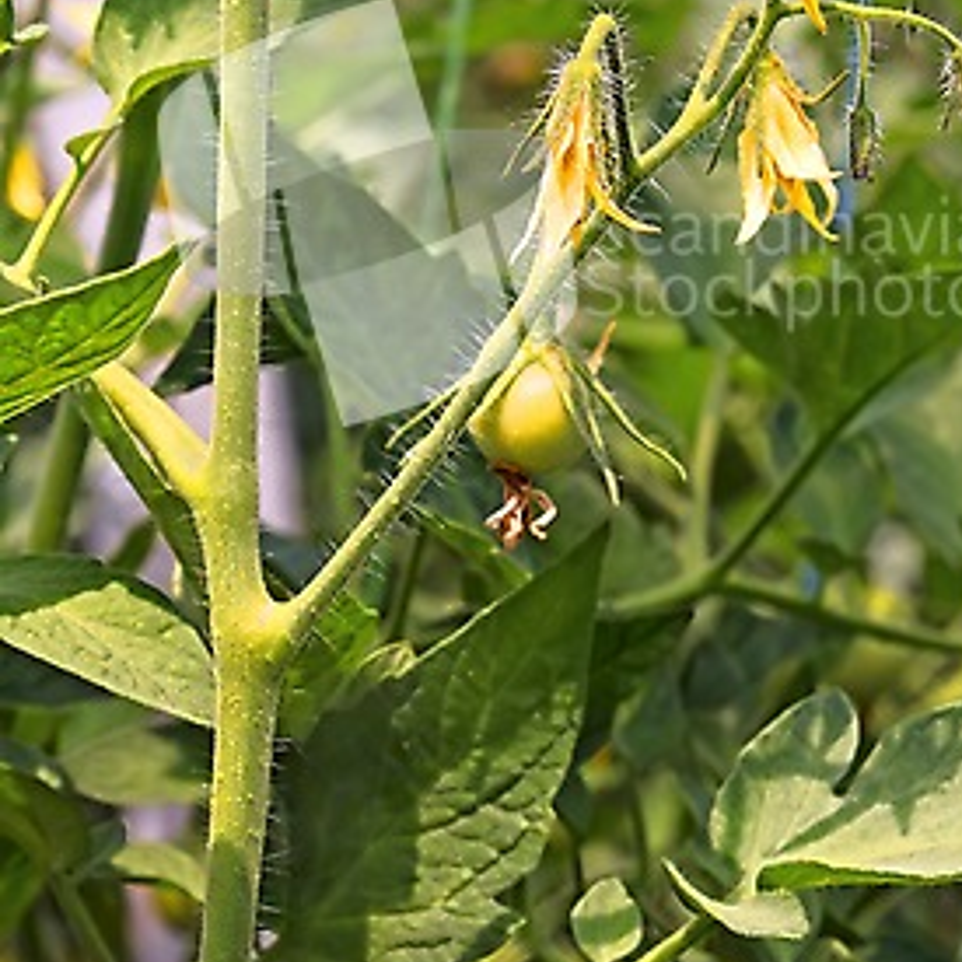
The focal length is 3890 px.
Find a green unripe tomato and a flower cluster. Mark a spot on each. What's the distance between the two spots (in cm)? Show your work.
Green unripe tomato: pixel (529, 418), depth ≈ 38.0 cm
Flower cluster: pixel (725, 85), depth ≈ 37.4 cm
Gap in the image plane ≈ 3.7 cm
Depth gap = 38.0 - 37.4 = 0.6 cm
Straight-line distance = √(gap in the image plane² + depth gap²) = √(3.7² + 0.6²) = 3.7 cm
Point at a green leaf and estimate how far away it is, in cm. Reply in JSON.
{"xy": [432, 806], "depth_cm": 41.7}
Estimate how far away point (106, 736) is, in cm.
47.4
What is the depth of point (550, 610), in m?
0.419
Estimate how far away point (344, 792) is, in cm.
42.4
